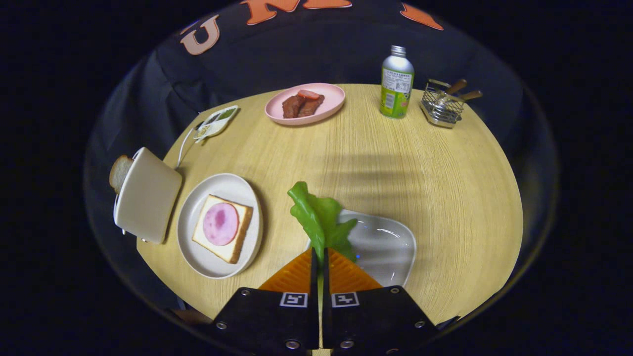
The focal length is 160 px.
the surface at (241,245) depth: 0.206 m
Distance (the surface at (373,92), the round wooden table at (395,168)): 0.274 m
the white round plate at (198,252) distance to camera: 0.205 m
the pale oval tray at (390,242) depth value: 0.175 m
the round wooden table at (395,168) z distance from camera: 0.236 m
larger camera distance the surface at (350,225) or the surface at (294,276): the surface at (350,225)
